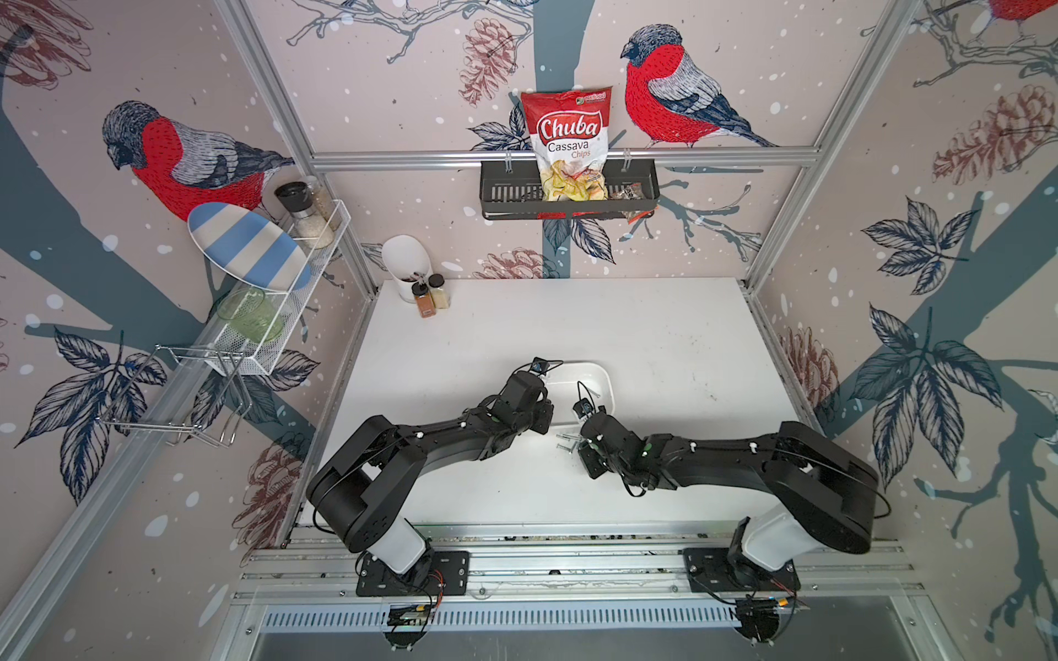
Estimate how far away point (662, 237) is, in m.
1.184
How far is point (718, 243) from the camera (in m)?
1.198
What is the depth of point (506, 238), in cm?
116.9
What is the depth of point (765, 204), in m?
1.105
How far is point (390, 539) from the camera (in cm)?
54.8
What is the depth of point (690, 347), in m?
1.092
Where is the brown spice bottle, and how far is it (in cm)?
(426, 307), 112.9 cm
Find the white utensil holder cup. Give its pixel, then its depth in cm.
(405, 258), 112.9 cm
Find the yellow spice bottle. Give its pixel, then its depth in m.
(438, 290), 1.121 m
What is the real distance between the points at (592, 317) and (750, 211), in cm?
52.8
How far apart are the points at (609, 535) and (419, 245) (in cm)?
86.8
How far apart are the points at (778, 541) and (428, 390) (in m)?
0.776
